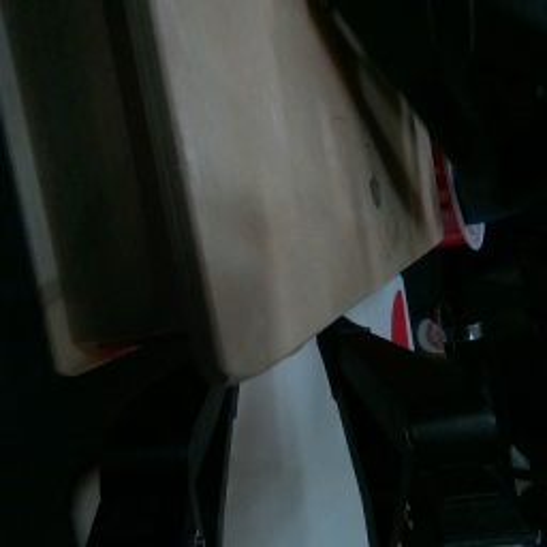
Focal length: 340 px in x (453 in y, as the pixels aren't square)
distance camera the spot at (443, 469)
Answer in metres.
0.07 metres
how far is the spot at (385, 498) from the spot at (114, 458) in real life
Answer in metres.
0.08 metres
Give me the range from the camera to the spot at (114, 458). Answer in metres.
0.07 metres
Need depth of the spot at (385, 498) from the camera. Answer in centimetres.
10 centimetres
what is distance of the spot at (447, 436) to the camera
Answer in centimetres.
7 centimetres
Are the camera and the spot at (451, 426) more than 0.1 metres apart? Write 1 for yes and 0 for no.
0
